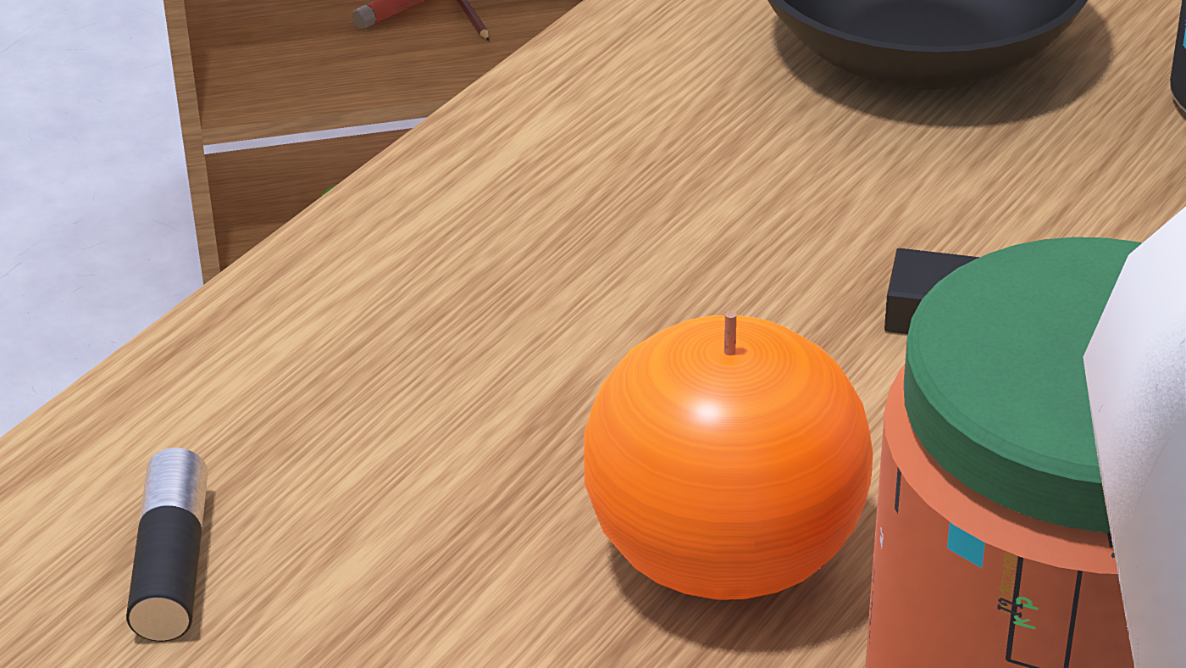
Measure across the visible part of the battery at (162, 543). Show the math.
Actual span ≈ 1.4 cm
Endpoints: (137, 540), (199, 548)
Span in pixels = √((199 - 137)² + (548 - 540)²) = 63 px
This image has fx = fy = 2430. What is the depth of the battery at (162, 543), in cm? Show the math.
Depth = focal length · actual span / span in pixels = 2430 · 1.4 / 63 = 54.0 cm
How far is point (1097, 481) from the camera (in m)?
0.422
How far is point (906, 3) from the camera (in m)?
0.744
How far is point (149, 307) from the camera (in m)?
2.153
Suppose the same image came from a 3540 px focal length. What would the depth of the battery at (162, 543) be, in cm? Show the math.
Depth = focal length · actual span / span in pixels = 3540 · 1.4 / 63 = 78.7 cm
